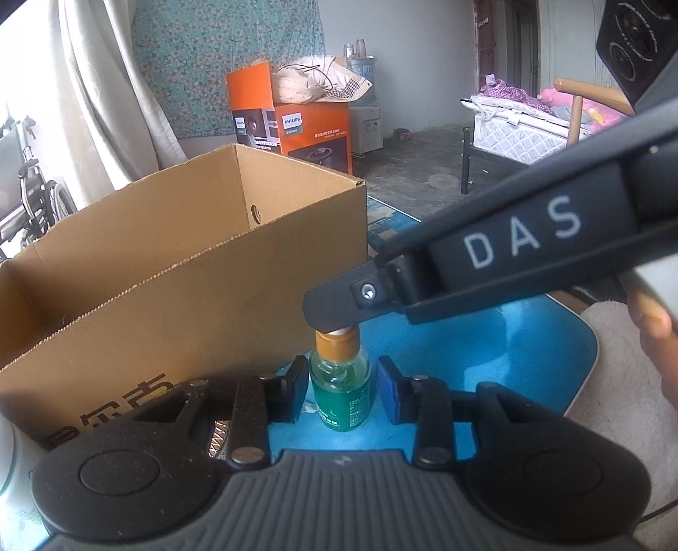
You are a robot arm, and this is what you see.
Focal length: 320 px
the spot at x=272, y=195 depth (from camera) (meters): 0.3
the spot at x=411, y=99 observed depth (meters): 2.5
foreground pick, the spot at x=392, y=160 vs the spot at x=240, y=421: spot at x=240, y=421
range to the spot at x=330, y=41 (meters): 1.8
